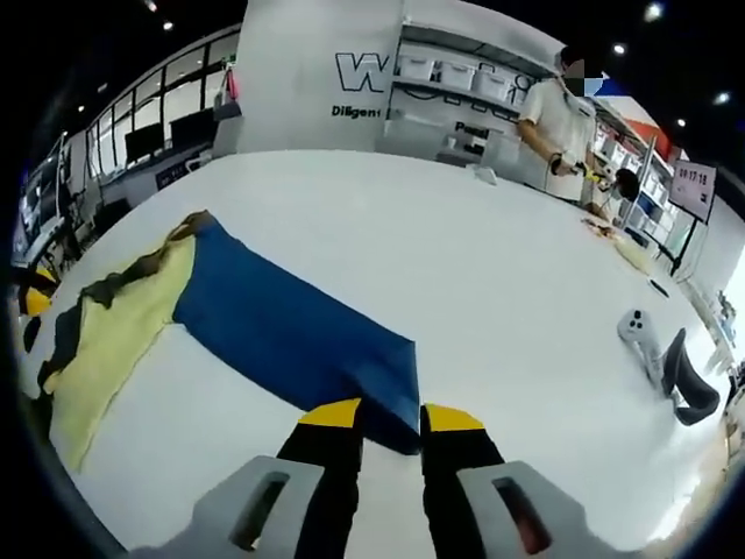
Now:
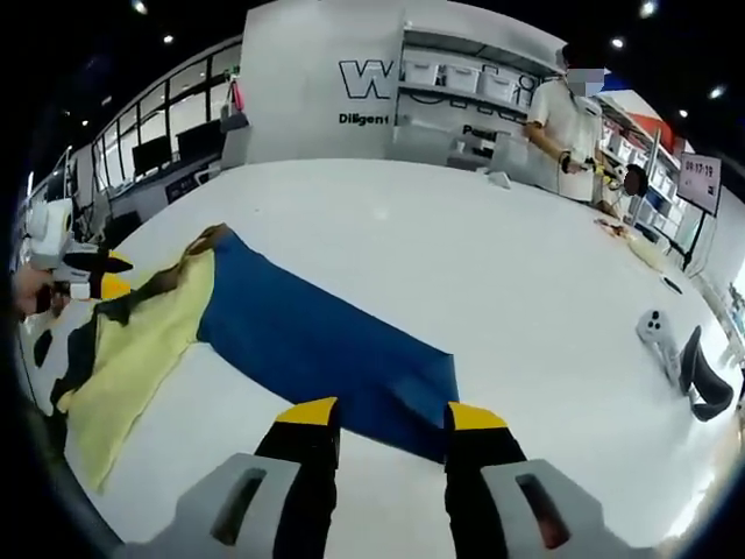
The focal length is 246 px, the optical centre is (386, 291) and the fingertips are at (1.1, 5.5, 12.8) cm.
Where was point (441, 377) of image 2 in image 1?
[403, 364]
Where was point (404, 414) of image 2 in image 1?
[366, 402]
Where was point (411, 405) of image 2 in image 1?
[373, 394]
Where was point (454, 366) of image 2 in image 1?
[415, 352]
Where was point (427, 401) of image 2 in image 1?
[389, 389]
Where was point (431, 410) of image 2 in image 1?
[393, 399]
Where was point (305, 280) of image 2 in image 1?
[280, 266]
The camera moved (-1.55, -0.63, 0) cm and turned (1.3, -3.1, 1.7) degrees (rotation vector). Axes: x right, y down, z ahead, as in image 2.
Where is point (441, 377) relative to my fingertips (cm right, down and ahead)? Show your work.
Match in image 1: (403, 364)
Lens distortion: too large to triangulate
Depth by eye ≈ 18.7 cm
Right of the camera ≈ 4.4 cm
Down from the camera ≈ 7.0 cm
Offset = (right, down, depth) - fingertips = (4.4, 7.0, 18.7) - (1.1, 5.5, 12.8) = (3.3, 1.5, 5.9) cm
Between the fingers? no
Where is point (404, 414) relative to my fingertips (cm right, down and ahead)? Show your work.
Match in image 1: (366, 402)
Lens distortion: too large to triangulate
Depth by eye ≈ 16.5 cm
Right of the camera ≈ 1.3 cm
Down from the camera ≈ 9.0 cm
Offset = (right, down, depth) - fingertips = (1.3, 9.0, 16.5) - (1.1, 5.5, 12.8) = (0.2, 3.5, 3.7) cm
Between the fingers? no
